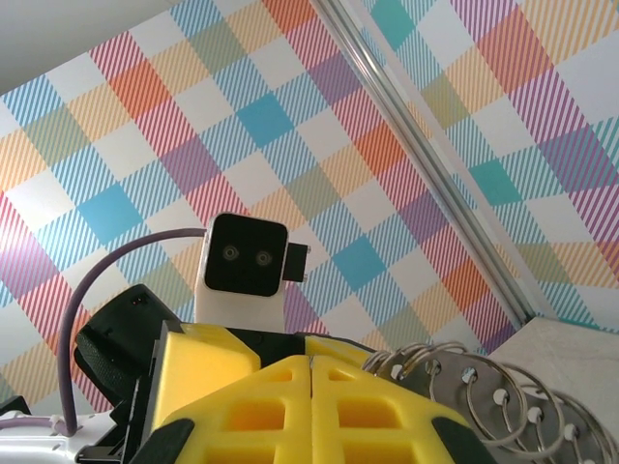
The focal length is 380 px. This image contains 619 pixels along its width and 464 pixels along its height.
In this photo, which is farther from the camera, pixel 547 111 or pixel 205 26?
pixel 205 26

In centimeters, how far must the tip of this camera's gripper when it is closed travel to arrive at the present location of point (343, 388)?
2.1

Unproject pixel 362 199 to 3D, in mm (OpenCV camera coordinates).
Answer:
(120, -70, 795)

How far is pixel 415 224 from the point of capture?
32.00 inches

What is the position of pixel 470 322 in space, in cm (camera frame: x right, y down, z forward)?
(36.2, 19.5, 82.7)

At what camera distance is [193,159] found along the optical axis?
741mm

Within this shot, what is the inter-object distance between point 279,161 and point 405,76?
299mm

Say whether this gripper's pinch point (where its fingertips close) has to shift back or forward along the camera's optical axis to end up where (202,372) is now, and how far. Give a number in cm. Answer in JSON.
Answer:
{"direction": "forward", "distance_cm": 2.4}

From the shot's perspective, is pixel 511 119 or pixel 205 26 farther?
pixel 205 26

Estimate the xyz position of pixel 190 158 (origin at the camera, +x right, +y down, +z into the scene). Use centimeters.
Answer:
(-22.4, -14.7, 74.0)

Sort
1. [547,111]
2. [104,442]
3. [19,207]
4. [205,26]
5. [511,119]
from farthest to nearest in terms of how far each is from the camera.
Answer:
[205,26] → [19,207] → [511,119] → [547,111] → [104,442]

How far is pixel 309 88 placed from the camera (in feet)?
2.582

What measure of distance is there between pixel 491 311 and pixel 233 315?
79.0 centimetres

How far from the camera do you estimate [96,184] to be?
0.708m

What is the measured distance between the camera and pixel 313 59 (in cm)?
79.1

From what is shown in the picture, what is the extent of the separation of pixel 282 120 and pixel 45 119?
0.443 metres

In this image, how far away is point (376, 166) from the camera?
0.804 meters

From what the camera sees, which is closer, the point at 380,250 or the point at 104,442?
the point at 104,442

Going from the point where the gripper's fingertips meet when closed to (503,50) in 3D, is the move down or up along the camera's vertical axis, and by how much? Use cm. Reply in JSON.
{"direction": "up", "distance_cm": 29.0}

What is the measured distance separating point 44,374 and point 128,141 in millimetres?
451

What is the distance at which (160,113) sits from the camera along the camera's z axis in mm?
734

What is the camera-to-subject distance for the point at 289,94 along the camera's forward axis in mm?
780

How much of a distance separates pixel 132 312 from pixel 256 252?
0.100m

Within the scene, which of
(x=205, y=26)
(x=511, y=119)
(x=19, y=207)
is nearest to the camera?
(x=511, y=119)

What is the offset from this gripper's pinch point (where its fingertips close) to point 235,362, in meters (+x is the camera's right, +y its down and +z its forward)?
(-0.023, 0.004, 0.023)

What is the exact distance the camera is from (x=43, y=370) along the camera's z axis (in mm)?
677

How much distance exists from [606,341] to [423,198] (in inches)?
15.83
